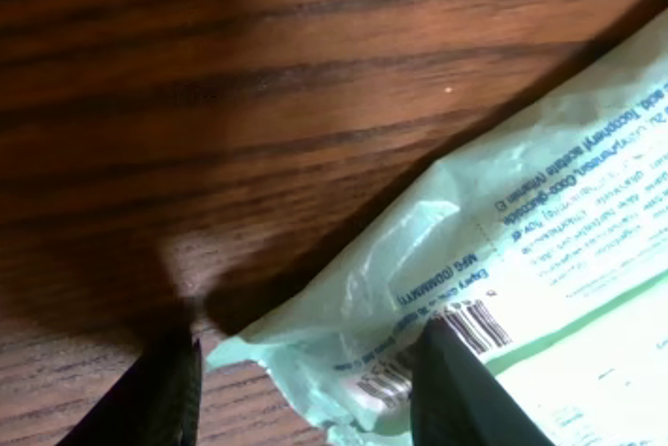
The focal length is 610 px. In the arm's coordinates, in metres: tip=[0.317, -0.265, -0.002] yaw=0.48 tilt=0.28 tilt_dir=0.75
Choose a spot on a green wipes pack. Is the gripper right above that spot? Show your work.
Green wipes pack: pixel (591, 238)
Spot straight below the gripper: (289, 353)
Gap right in the picture ≈ 0.046 m
Gap up in the picture ≈ 0.019 m
Picture right, in the arm's axes = (cos(yaw), sin(yaw)) = (cos(0.48), sin(0.48)) = (0.887, 0.462)
Picture up, in the arm's axes = (-sin(yaw), cos(yaw)) = (-0.462, 0.887)
Move = gap right * picture right + gap up * picture up = 0.046 * (0.887, 0.462) + 0.019 * (-0.462, 0.887) = (0.032, 0.038) m
Target = tip + move = (0.317, -0.265) + (0.032, 0.038) = (0.349, -0.227) m
Distance to move = sqrt(0.032^2 + 0.038^2) = 0.050 m
Lined up (within 0.02 m)? 0.050 >= 0.02, so no
